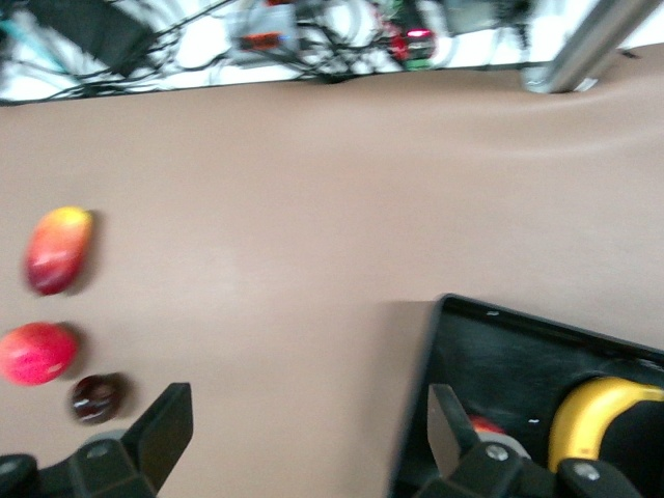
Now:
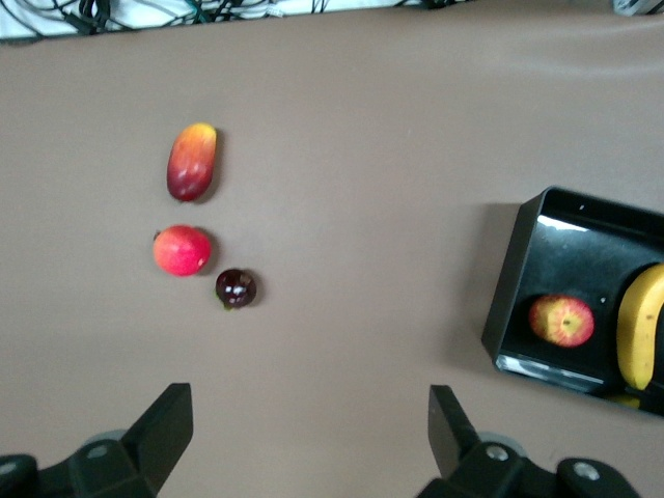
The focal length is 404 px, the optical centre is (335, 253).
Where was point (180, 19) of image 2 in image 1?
[63, 92]
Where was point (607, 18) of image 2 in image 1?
[519, 95]
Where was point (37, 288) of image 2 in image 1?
out of view
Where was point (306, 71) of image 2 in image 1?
[193, 148]
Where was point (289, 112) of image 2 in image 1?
[173, 194]
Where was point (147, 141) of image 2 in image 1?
[18, 223]
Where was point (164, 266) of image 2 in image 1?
[7, 374]
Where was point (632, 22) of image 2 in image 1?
[547, 100]
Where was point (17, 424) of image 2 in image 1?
out of view
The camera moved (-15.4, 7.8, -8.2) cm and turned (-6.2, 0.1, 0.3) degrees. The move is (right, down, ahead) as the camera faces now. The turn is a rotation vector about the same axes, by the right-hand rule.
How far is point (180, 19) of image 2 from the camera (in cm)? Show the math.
In image 1: (63, 92)
Lens distortion: small
Without the rotation = (63, 92) rotated by (6.2, -0.1, -0.3) degrees = (47, 40)
Disparity in x = 47 - 180 = -133 px
Pixels from centre = 47 - 335 = -288 px
Depth = (focal length × move right - pixels from centre × move ahead) / disparity = (404 × (-15.4) - (-288) × (-8.2)) / (-133) = (-6221.6 - 2361.6) / (-133) = -8583.2 / (-133) = 64.5 cm
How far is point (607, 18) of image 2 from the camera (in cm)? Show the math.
In image 1: (519, 95)
Lens distortion: small
Without the rotation = (519, 95) rotated by (6.2, -0.1, -0.3) degrees = (526, 41)
Disparity in x = 526 - 607 = -81 px
Pixels from centre = 526 - 335 = 191 px
Depth = (focal length × move right - pixels from centre × move ahead) / disparity = (404 × (-15.4) - 191 × (-8.2)) / (-81) = (-6221.6 - (-1566.2)) / (-81) = -4655.4 / (-81) = 57.5 cm
